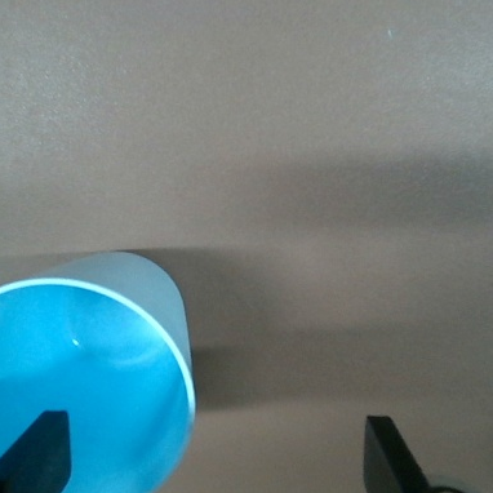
Relative to the gripper's current aim, how far over and up or down is the smooth tapered plastic cup at (x=83, y=338) (cm)? Just the number. Positive means right and down. Answer: [-6.3, -2.0]
From the tips of the fingers, how far forward along the approach axis is the smooth tapered plastic cup at (x=83, y=338) (cm)? Just the number. Answer: 5.6
